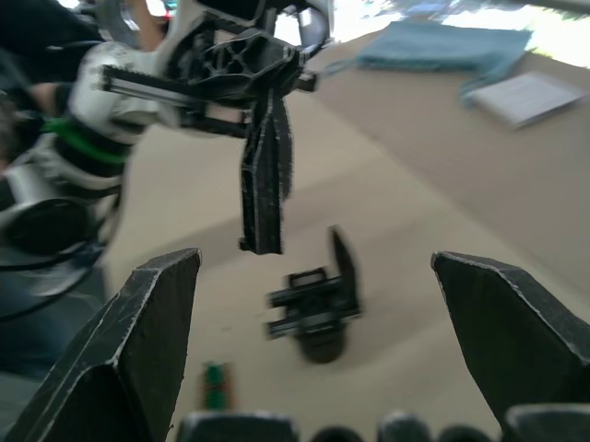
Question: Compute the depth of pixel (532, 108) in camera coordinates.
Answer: 19.5 inches

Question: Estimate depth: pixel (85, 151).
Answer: 11.0 inches

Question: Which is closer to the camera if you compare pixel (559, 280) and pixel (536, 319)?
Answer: pixel (536, 319)

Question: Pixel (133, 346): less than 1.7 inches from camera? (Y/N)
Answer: N

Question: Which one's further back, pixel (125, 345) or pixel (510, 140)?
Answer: pixel (510, 140)

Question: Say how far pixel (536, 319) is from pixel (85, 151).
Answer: 12.1 inches

